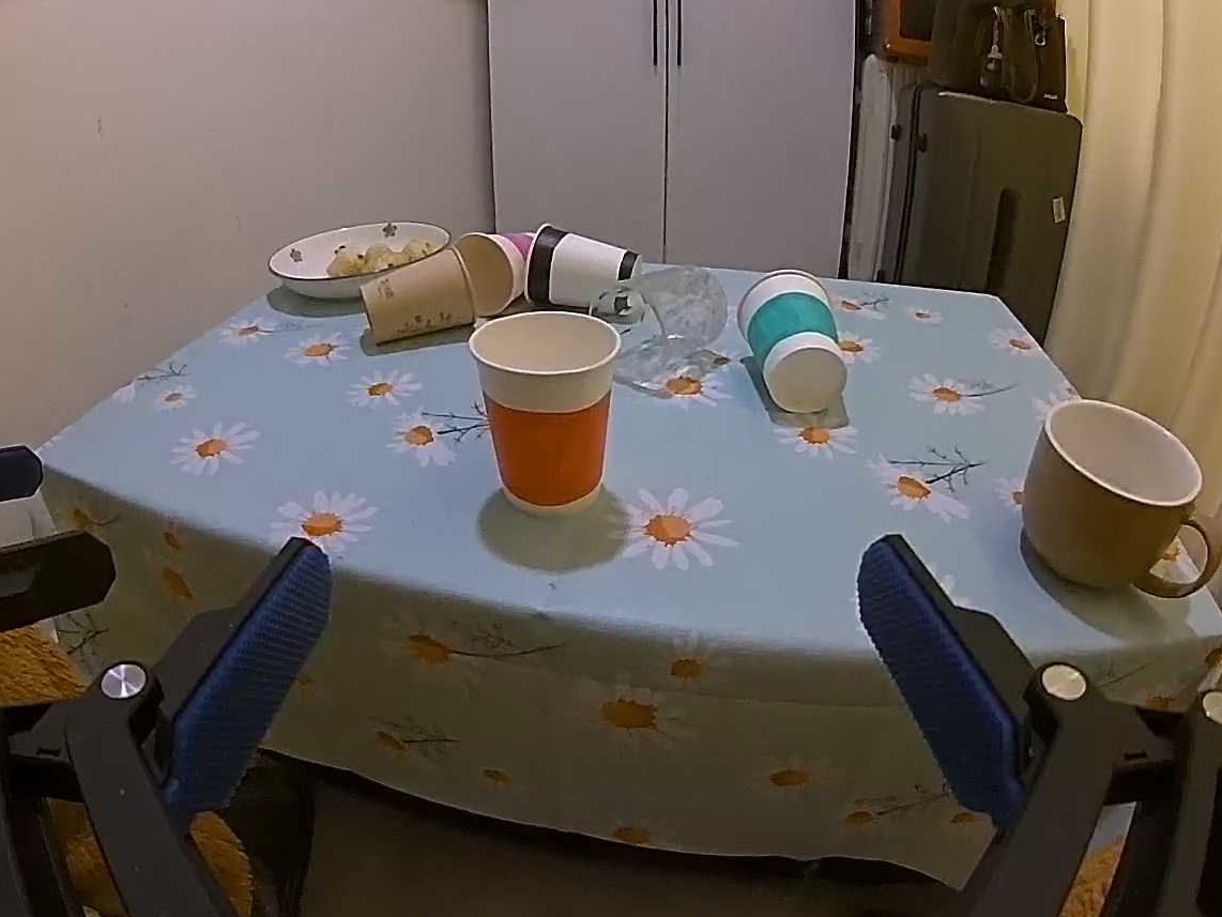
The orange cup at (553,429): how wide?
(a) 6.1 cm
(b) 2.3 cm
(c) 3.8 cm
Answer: a
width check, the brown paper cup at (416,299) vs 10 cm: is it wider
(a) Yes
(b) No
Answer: b
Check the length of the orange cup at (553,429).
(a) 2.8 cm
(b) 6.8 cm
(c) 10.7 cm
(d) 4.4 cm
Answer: c
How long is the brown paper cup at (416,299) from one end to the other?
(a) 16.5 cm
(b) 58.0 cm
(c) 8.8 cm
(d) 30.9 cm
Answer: c
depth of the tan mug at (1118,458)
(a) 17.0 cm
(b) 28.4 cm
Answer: b
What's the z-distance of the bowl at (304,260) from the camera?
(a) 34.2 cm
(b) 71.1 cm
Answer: b
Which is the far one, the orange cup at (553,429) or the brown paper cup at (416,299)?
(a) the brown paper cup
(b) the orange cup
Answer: a
